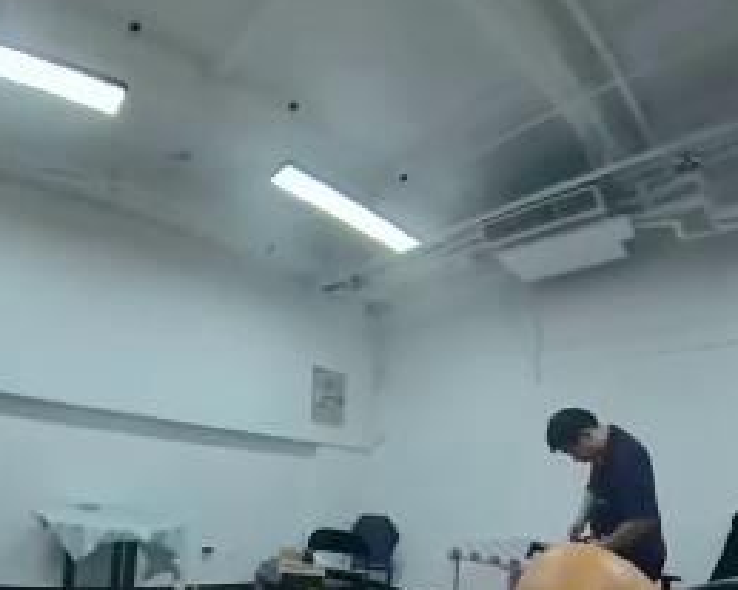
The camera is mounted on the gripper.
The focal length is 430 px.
estimated depth of the spot at (274, 115) (meters) ... 3.15
range to the spot at (309, 389) (meters) ... 4.52
the spot at (286, 263) distance from the spot at (274, 115) (meters) ... 1.76
lens-to-spot at (434, 366) distance (meters) ... 4.77
camera depth of the spot at (203, 409) (meters) ... 3.60
